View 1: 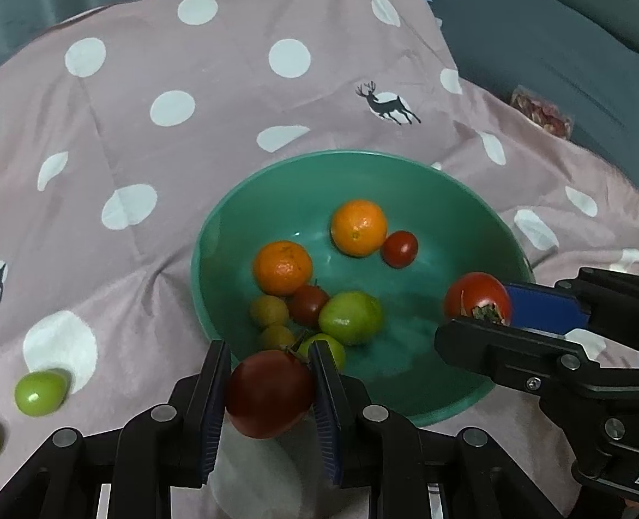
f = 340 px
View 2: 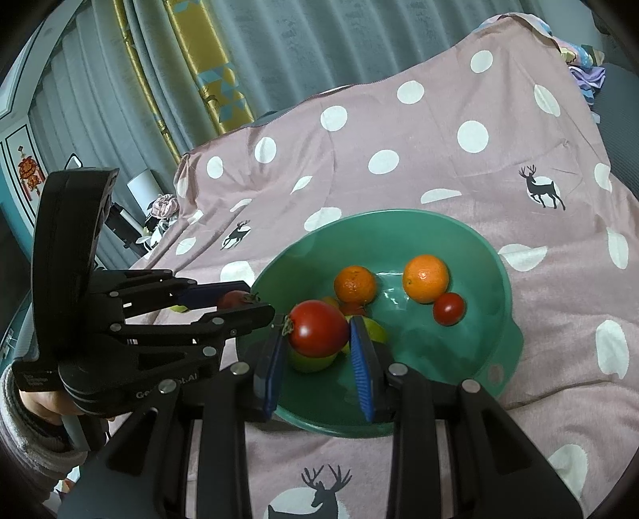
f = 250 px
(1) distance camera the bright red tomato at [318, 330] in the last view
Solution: About 10.4 cm
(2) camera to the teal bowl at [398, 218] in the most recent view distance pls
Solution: About 23.2 cm
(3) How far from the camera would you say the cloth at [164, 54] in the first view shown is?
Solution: About 41.1 cm
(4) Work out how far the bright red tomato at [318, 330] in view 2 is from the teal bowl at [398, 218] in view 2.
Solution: About 16.6 cm
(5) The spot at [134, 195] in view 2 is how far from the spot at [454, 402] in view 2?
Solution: About 152.8 cm
